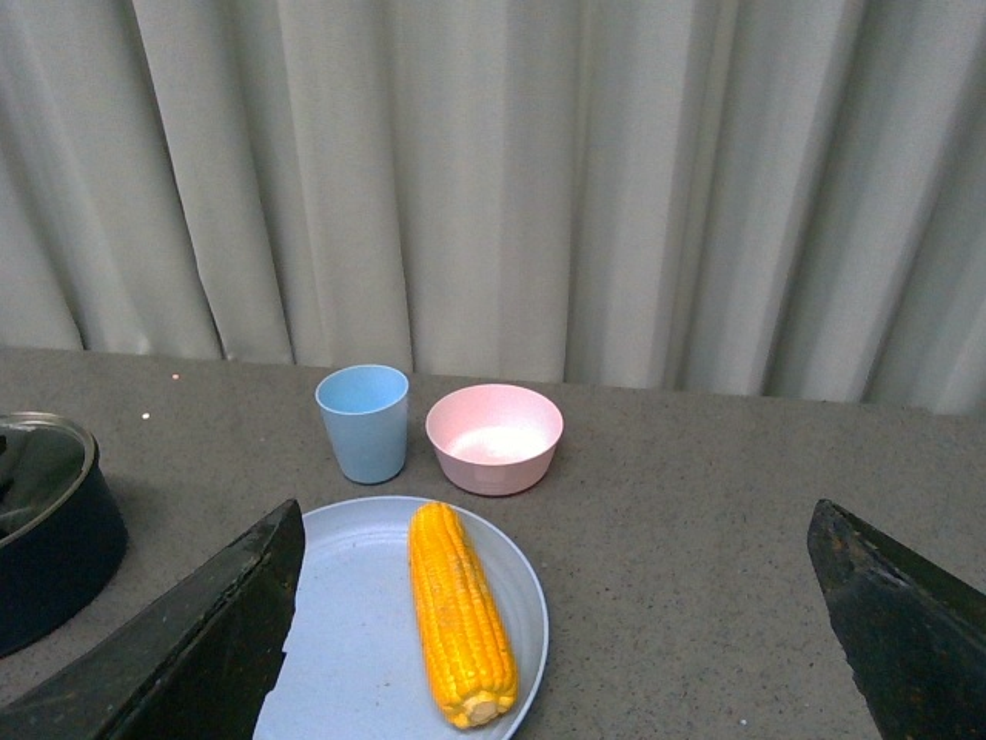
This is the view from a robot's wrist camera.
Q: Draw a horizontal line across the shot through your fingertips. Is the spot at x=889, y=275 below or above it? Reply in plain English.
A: In the shot, the spot at x=889, y=275 is above the fingertips.
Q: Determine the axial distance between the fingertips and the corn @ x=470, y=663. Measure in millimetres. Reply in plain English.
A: Measured along the approach axis, the fingertips are short of the corn @ x=470, y=663 by 135 mm.
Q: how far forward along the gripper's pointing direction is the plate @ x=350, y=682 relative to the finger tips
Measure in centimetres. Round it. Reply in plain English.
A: In the pointing direction, the distance still to close between the jaws and the plate @ x=350, y=682 is 15 cm.
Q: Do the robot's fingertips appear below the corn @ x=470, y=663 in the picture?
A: No.
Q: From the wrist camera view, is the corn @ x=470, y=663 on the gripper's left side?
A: Yes.
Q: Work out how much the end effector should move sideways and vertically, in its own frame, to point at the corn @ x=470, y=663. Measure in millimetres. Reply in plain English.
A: To center the corn @ x=470, y=663 on the tool axis, the gripper moves 21 mm left and 233 mm down.
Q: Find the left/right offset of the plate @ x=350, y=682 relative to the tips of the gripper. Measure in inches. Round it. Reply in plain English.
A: Compared with the fingertips, the plate @ x=350, y=682 sits off to the side by 4 in left.
